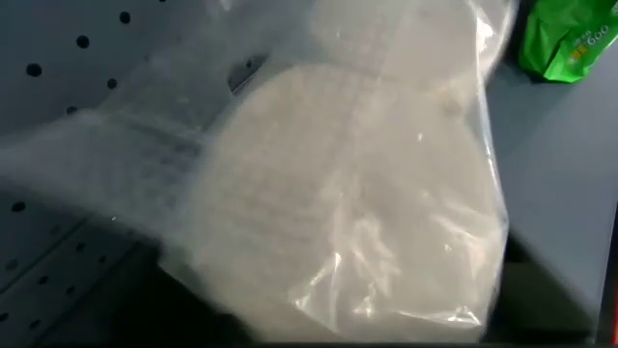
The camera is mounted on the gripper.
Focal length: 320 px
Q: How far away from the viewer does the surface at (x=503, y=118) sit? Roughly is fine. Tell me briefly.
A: Around 296 millimeters.
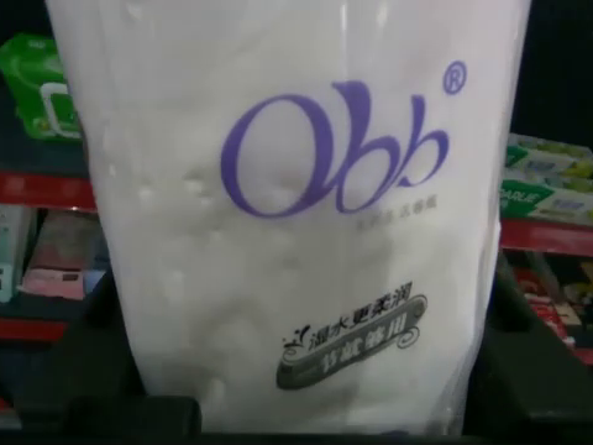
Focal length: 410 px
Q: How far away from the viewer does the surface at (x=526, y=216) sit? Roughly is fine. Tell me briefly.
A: Around 547 millimeters.
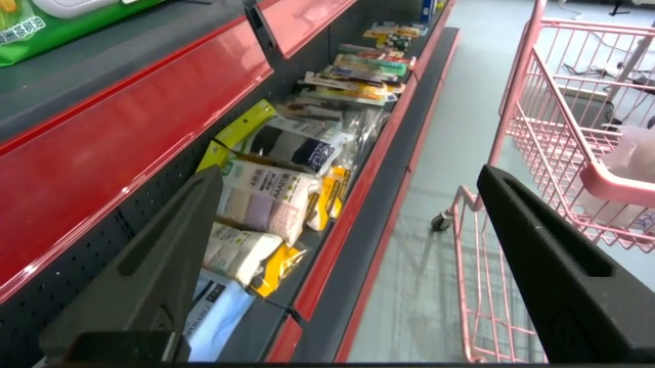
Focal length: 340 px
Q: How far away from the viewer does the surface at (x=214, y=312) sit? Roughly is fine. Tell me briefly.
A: Around 464 millimeters.
